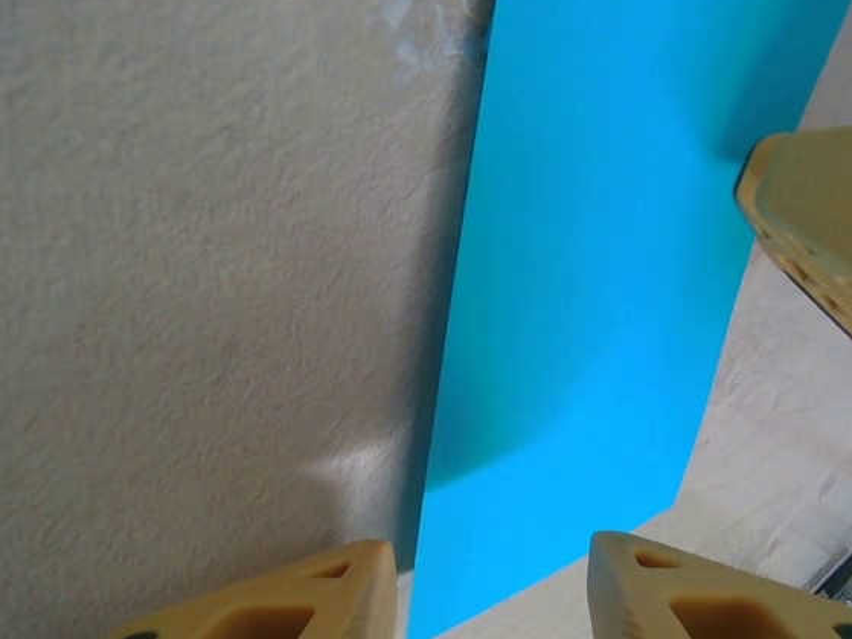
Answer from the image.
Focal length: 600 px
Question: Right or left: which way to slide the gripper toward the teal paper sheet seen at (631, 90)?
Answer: right

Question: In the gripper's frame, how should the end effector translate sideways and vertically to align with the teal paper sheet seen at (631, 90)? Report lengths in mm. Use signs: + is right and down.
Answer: 24, -66

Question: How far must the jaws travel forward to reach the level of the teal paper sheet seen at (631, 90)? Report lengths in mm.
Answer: 37

